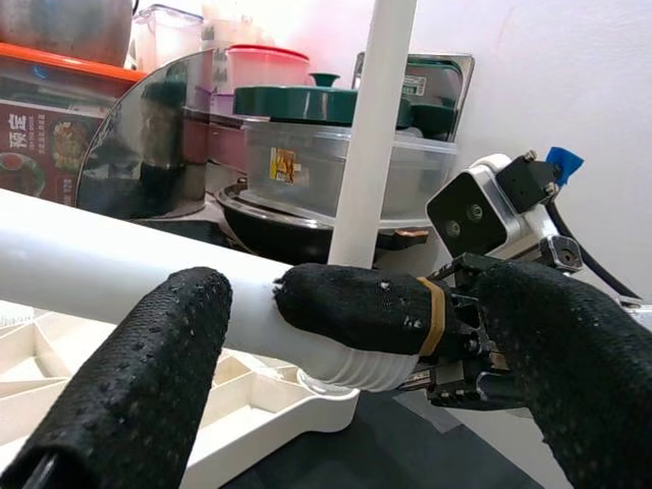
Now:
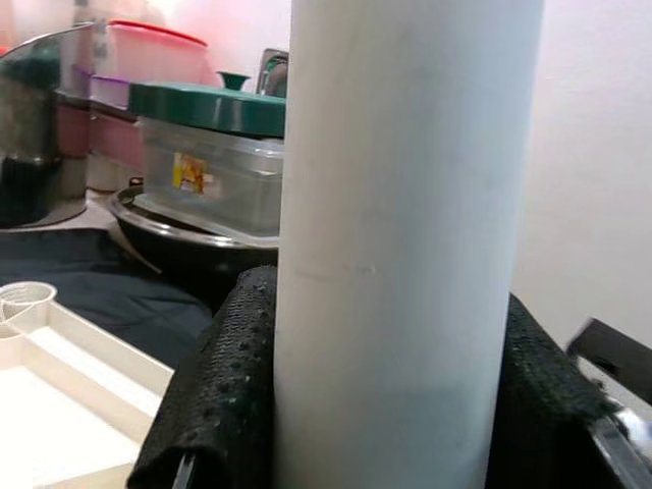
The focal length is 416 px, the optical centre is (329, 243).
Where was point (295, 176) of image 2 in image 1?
moved
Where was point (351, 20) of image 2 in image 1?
out of view
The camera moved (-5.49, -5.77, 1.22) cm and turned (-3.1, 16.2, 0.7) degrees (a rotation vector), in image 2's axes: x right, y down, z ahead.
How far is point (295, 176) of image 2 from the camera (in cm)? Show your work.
Match in image 1: it moved, so can't triangulate
Estimated depth ≈ 5.9 cm
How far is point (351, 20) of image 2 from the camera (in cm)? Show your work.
Match in image 1: out of view, so can't triangulate
Estimated depth ≈ 5.4 cm
